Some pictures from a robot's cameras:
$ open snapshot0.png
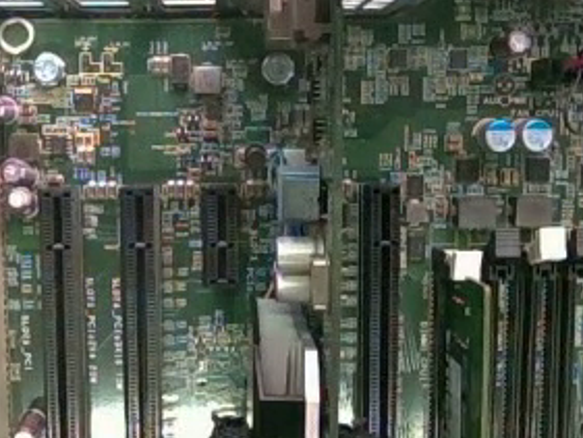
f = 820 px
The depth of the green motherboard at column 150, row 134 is 209 mm.
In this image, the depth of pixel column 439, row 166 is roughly 216 mm.
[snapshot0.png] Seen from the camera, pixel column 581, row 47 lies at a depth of 213 mm.
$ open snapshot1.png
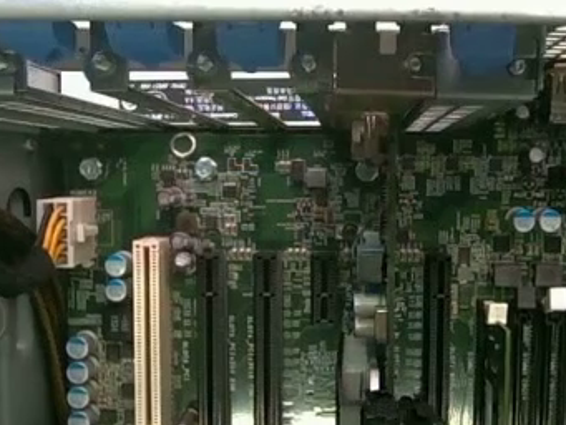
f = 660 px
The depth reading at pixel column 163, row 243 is 237 mm.
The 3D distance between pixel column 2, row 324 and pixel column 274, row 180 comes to 99 mm.
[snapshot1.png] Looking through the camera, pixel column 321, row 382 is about 242 mm away.
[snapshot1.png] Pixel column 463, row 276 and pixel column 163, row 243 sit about 108 mm from each other.
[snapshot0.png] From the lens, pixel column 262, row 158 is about 212 mm away.
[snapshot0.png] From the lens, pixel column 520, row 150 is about 216 mm away.
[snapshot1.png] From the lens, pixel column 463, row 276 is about 233 mm away.
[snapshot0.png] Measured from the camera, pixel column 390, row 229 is 213 mm away.
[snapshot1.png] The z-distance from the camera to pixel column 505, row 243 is 230 mm.
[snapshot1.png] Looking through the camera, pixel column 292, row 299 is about 242 mm away.
